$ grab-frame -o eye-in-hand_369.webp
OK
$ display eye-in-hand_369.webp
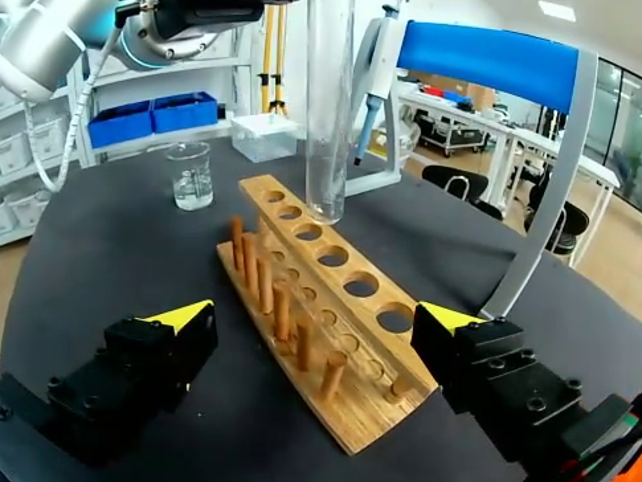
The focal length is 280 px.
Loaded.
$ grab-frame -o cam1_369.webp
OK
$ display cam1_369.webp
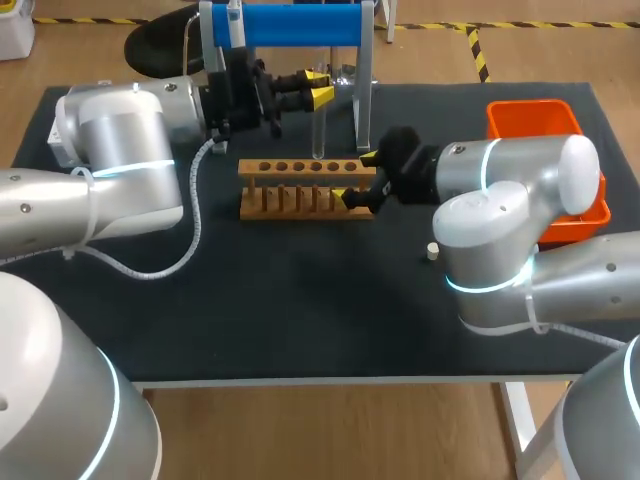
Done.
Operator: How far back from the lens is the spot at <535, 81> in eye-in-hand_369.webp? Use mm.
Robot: 163 millimeters
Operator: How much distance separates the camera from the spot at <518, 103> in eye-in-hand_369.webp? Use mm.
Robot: 4078 millimeters
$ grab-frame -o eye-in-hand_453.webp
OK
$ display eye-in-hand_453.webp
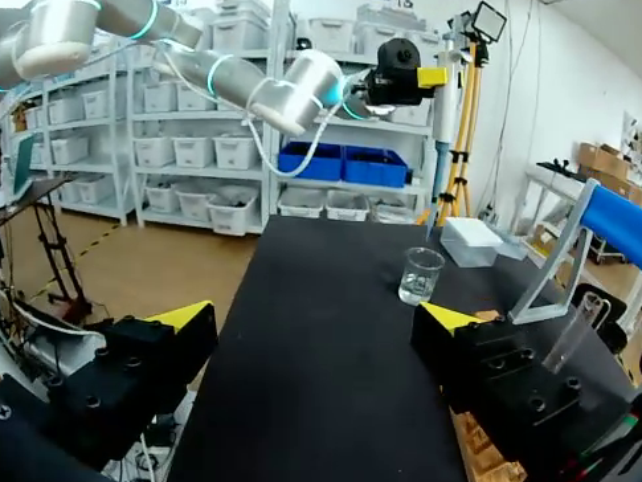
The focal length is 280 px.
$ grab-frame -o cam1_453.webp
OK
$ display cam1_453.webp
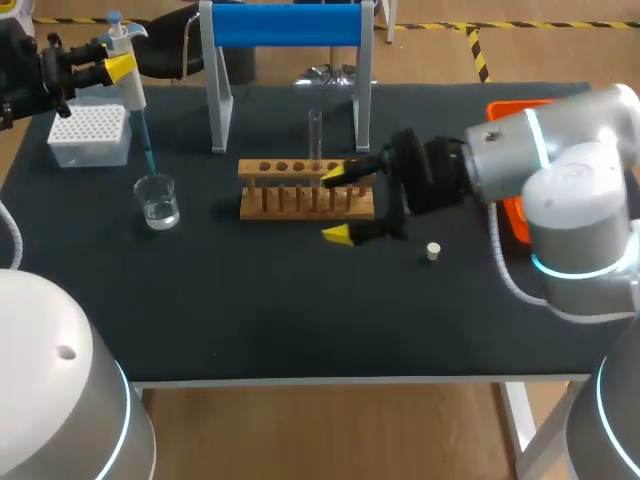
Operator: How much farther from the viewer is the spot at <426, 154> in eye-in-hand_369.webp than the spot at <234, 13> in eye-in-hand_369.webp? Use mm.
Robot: 2867 millimeters
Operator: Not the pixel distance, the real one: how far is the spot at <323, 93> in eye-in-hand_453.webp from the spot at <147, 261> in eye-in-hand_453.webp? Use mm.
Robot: 1764 millimeters
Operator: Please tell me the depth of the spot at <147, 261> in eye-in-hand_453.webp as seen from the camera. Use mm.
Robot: 1680 millimeters
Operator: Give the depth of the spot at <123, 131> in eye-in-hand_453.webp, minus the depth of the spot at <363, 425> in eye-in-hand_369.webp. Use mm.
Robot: 1880 millimeters
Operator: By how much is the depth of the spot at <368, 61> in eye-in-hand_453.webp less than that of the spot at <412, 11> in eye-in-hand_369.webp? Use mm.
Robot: 967 millimeters
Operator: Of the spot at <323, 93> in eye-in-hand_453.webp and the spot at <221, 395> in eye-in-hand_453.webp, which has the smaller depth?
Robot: the spot at <221, 395> in eye-in-hand_453.webp
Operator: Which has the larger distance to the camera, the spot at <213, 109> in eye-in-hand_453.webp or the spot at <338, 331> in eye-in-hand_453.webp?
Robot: the spot at <213, 109> in eye-in-hand_453.webp
